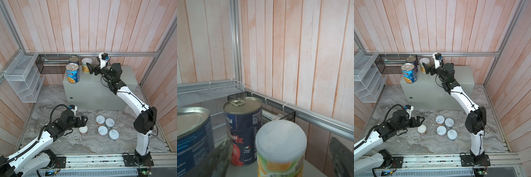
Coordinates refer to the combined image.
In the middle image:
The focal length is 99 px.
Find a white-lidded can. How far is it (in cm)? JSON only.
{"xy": [281, 147], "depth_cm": 12.6}
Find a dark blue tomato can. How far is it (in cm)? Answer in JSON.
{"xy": [243, 130], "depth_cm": 17.3}
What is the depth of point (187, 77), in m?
0.48
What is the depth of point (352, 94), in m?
0.28
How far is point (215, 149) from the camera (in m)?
0.08
